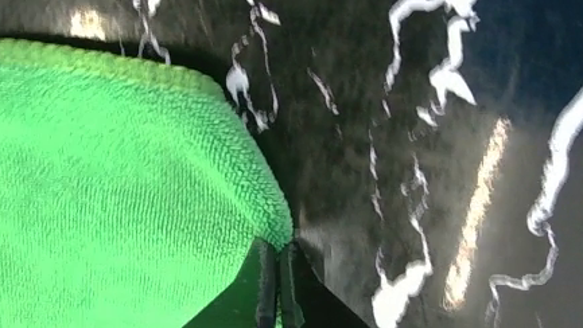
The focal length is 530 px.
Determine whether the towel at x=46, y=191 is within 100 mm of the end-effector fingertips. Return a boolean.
true
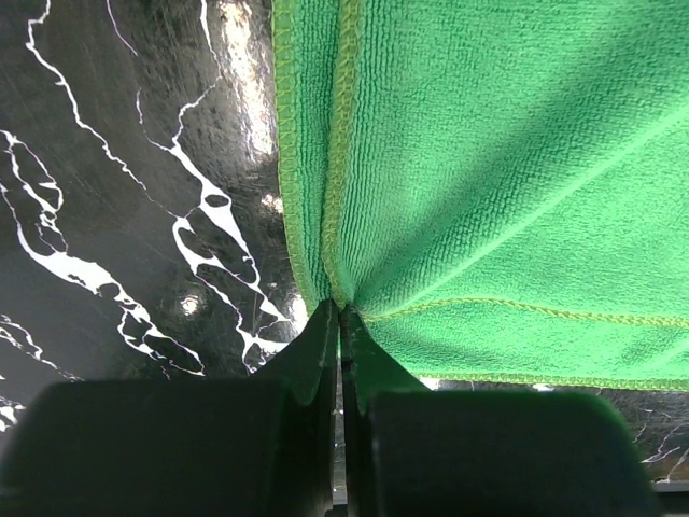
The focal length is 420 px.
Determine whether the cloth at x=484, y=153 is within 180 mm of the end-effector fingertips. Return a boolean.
true
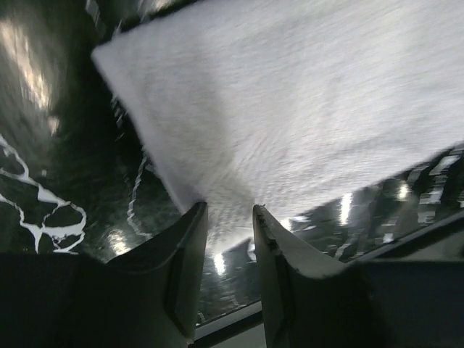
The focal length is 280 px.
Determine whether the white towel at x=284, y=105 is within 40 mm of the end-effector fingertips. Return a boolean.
false
